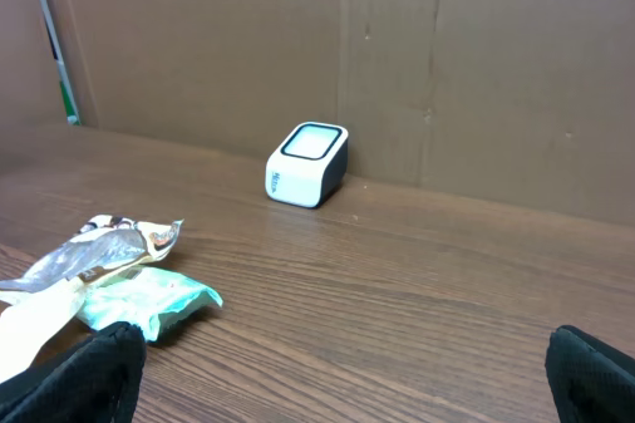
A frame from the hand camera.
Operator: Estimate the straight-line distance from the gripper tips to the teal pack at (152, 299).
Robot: 0.305m
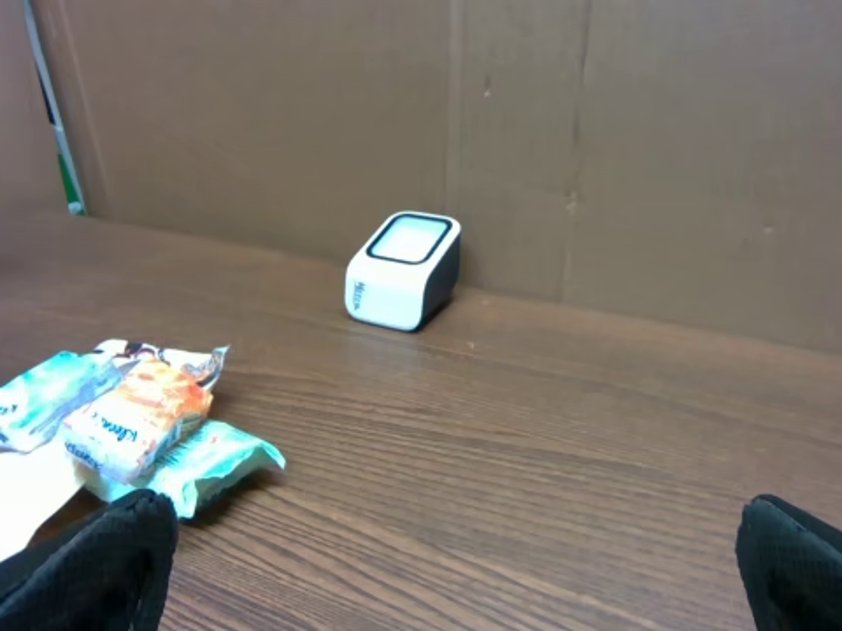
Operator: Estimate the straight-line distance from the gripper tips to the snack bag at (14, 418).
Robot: 0.366m
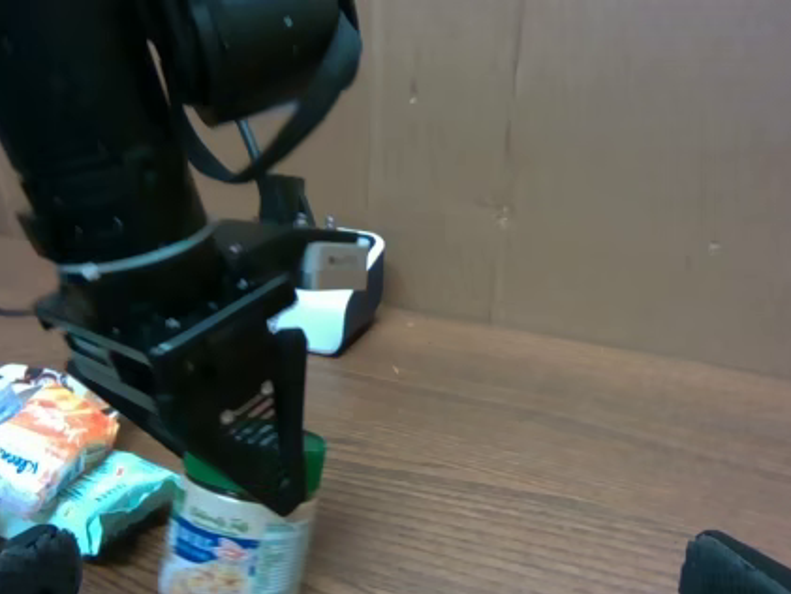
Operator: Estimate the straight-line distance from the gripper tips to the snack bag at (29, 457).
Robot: 0.302m
